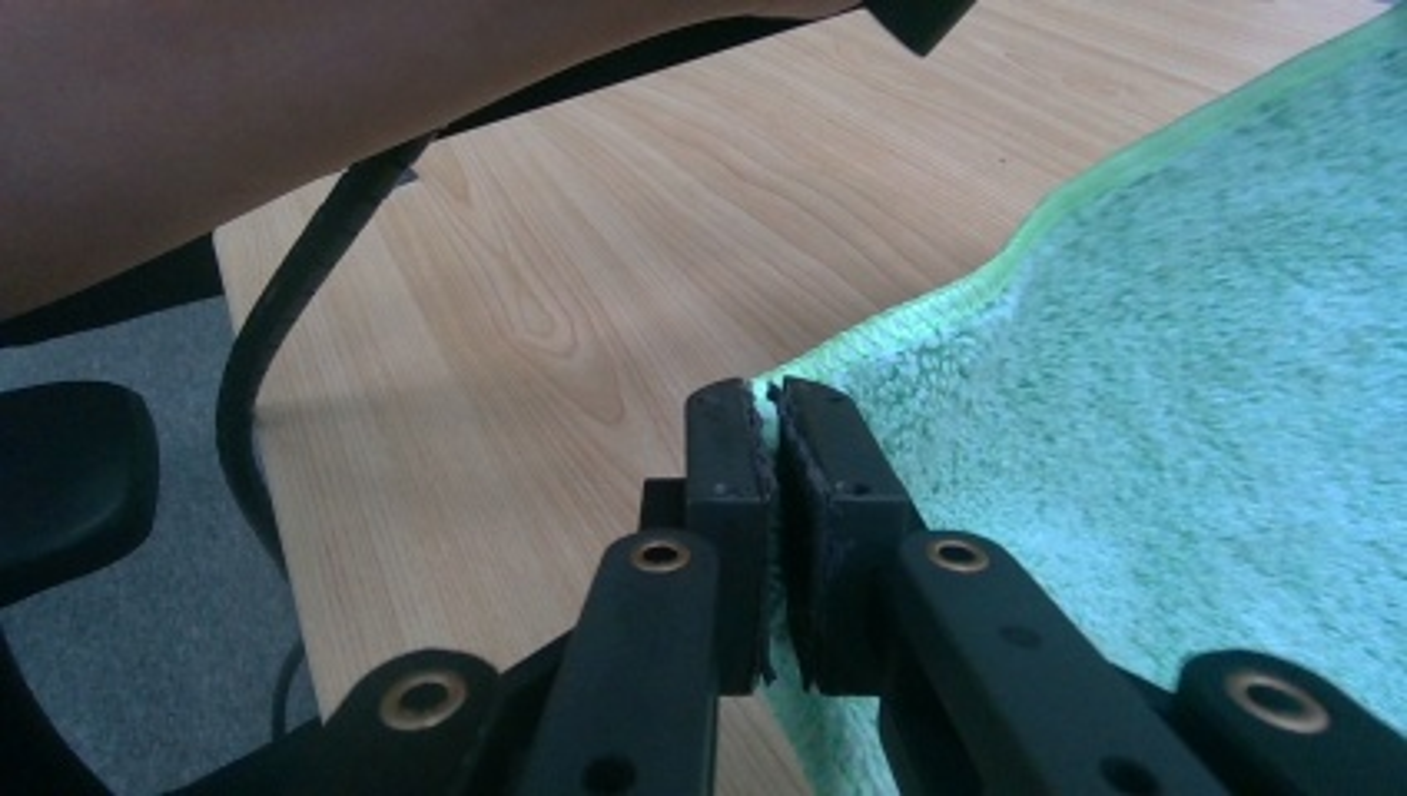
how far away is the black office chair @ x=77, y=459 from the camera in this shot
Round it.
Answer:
Depth: 25 cm.
